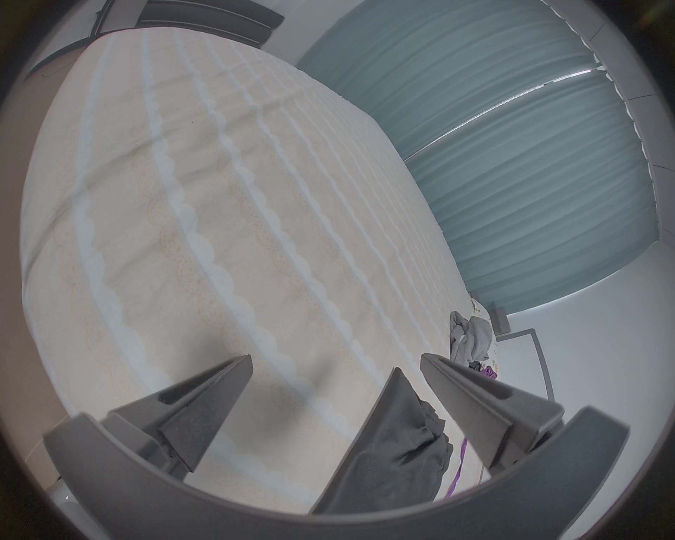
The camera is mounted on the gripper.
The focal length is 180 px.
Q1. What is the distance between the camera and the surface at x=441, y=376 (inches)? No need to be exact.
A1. 3

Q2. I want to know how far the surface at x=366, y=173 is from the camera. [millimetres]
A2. 412

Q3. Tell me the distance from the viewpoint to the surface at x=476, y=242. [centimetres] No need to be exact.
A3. 125

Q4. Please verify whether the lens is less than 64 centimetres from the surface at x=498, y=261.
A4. No

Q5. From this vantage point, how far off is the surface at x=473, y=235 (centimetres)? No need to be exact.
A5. 125

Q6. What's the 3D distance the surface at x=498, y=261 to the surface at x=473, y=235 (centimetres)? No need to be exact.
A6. 32

